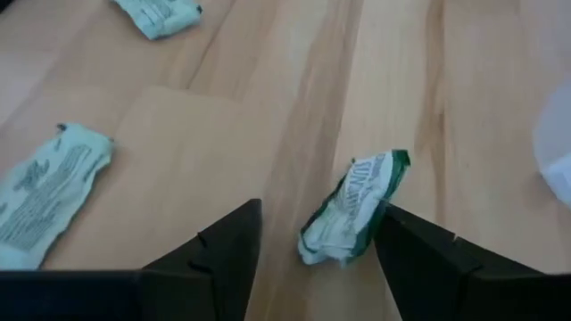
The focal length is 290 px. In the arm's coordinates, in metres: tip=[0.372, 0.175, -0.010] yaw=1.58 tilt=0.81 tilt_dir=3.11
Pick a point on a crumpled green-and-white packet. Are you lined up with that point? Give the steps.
Crumpled green-and-white packet: at (352, 209)
Spot straight below the gripper: (314, 211)
Offset right in the image ≈ 0.010 m
Offset up in the image ≈ -0.004 m
Image right, in the arm's axes = (cos(yaw), sin(yaw)) = (cos(1.58), sin(1.58)) = (-0.009, 1.000)
Image up, in the arm's axes = (-sin(yaw), cos(yaw)) = (-1.000, -0.009)
Move = offset right × image right + offset up × image up = 0.010 × (-0.009, 1.000) + (-0.004) × (-1.000, -0.009) = (0.004, 0.010) m
Target = tip + move = (0.372, 0.175) + (0.004, 0.010) = (0.376, 0.185) m
Distance to move = √(0.004² + 0.010²) = 0.011 m
Lined up (within 0.02 m)? 0.011 < 0.02, so yes
